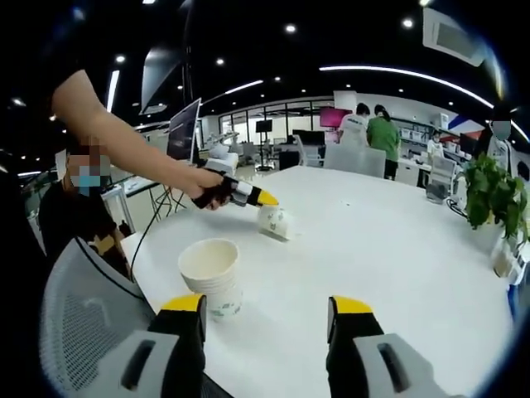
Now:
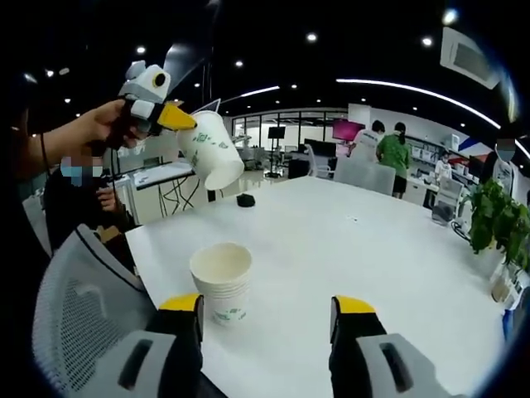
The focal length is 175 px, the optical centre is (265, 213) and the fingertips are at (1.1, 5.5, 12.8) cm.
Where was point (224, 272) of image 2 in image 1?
[212, 267]
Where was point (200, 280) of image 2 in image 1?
[189, 278]
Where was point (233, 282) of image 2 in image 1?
[221, 276]
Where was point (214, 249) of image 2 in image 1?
[202, 245]
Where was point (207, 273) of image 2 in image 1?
[195, 270]
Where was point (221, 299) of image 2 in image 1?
[211, 295]
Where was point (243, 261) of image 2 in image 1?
[229, 255]
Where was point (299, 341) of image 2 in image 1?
[296, 333]
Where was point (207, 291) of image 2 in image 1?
[197, 288]
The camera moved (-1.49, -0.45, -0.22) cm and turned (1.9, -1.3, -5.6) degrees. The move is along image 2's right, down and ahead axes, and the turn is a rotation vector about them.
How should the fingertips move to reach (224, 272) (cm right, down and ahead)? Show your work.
Match in image 1: (212, 267)
Lens distortion: too large to triangulate
Depth ≈ 17.7 cm
Right of the camera ≈ -4.3 cm
Down from the camera ≈ 6.3 cm
Offset = (right, down, depth) − fingertips = (-4.3, 6.3, 17.7) − (1.1, 5.5, 12.8) = (-5.4, 0.8, 4.9) cm
Between the fingers? no
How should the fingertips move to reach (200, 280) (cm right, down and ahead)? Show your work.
Match in image 1: (189, 278)
Lens distortion: too large to triangulate
Depth ≈ 15.6 cm
Right of the camera ≈ -6.4 cm
Down from the camera ≈ 6.6 cm
Offset = (right, down, depth) − fingertips = (-6.4, 6.6, 15.6) − (1.1, 5.5, 12.8) = (-7.5, 1.1, 2.8) cm
Between the fingers? no
